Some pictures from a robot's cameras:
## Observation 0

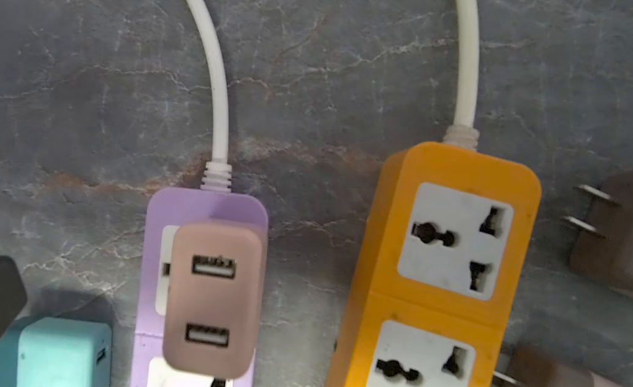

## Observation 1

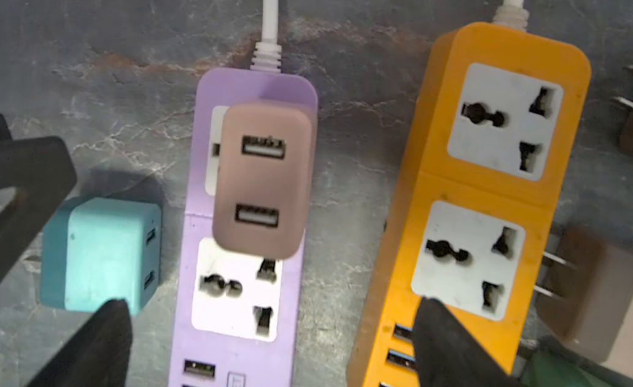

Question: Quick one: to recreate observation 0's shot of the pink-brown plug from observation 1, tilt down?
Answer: No.

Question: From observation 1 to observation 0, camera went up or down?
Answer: Up.

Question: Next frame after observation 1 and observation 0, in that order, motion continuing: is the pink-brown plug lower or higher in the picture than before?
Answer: Lower.

